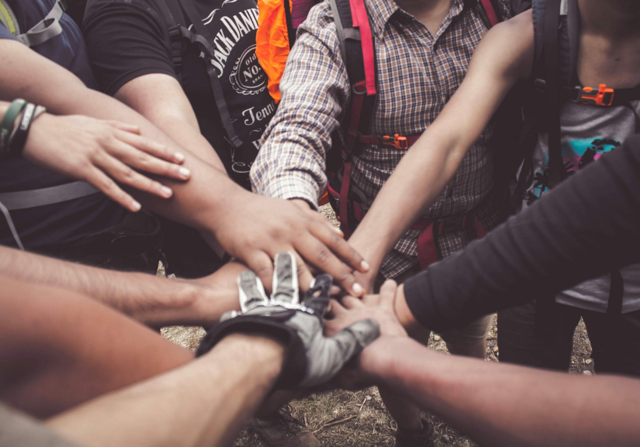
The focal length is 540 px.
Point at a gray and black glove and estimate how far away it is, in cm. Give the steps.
Location: (294, 325)
Endpoints: (240, 298), (356, 354)
Size in the image = sqrt((356 - 240)**2 + (354 - 298)**2) = 129 px
Physical size ~ 12.0 cm
Depth = focal length * physical size / size in the image = 540 * 12.0 / 129 = 50.2 cm
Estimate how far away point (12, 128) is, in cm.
52.9
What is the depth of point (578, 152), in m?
0.652
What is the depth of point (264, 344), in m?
0.461
